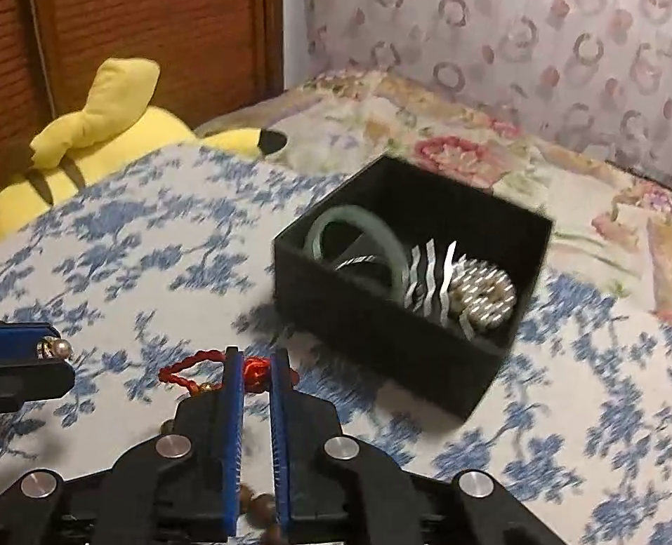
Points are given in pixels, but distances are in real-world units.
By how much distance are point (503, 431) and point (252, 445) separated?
5.07 inches

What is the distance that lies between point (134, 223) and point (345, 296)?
0.662ft

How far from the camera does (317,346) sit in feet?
0.79

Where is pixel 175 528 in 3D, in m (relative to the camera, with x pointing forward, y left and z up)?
(0.064, 0.027, -0.047)

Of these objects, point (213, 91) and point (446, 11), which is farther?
point (446, 11)

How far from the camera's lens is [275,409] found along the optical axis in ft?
0.32

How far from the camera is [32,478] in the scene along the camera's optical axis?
59mm

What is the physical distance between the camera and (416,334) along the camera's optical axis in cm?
19.4

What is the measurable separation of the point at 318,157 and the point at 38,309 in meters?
0.78

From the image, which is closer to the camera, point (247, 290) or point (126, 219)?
point (247, 290)

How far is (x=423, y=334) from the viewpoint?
0.19 m

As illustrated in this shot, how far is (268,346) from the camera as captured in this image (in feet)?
0.78

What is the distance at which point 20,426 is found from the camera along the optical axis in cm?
17.4

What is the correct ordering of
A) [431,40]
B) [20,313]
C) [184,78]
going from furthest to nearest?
[431,40]
[184,78]
[20,313]

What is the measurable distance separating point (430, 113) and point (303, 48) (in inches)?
48.68

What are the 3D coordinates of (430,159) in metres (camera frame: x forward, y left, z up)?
(1.047, -0.244, 0.278)

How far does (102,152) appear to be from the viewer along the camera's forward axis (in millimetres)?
562

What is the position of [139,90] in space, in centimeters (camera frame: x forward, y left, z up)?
(57.0, 29.2, 28.0)

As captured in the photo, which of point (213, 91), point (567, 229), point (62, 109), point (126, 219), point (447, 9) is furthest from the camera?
point (447, 9)

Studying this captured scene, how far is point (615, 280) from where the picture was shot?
74.7 cm

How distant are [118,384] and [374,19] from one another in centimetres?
213.1

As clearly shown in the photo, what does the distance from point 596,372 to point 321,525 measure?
23.9 cm
